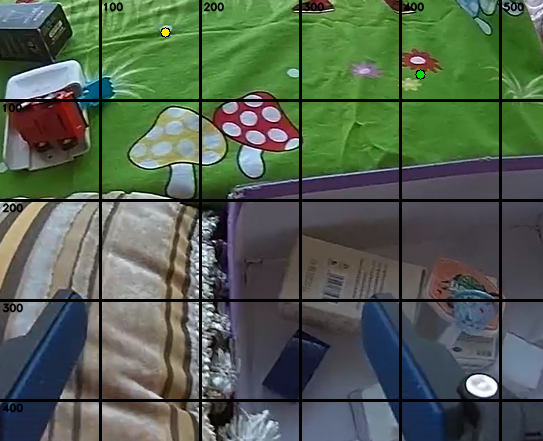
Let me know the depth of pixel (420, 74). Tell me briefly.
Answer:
It's about 32.0 centimetres away.
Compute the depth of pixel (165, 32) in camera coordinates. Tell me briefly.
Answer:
Somewhere near 34.0 centimetres.
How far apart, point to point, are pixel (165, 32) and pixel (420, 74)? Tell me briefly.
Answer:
Approximately 21.5 centimetres.
